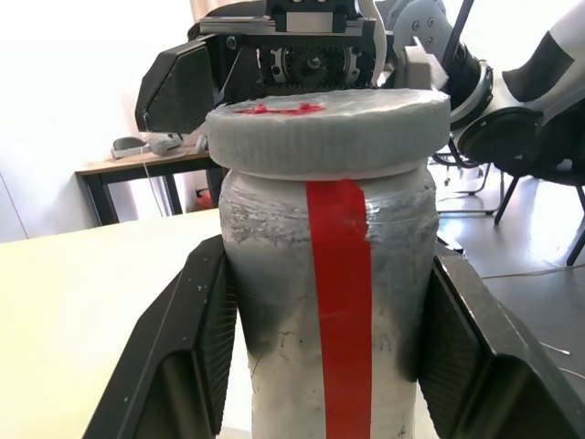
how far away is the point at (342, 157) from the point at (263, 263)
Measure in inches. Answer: 1.0
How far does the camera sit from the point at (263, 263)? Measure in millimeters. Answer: 69
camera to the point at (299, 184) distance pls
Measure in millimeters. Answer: 63
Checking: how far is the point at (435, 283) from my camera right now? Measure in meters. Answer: 0.073
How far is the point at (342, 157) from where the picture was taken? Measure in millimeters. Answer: 60
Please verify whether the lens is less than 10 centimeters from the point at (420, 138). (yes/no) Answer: Yes
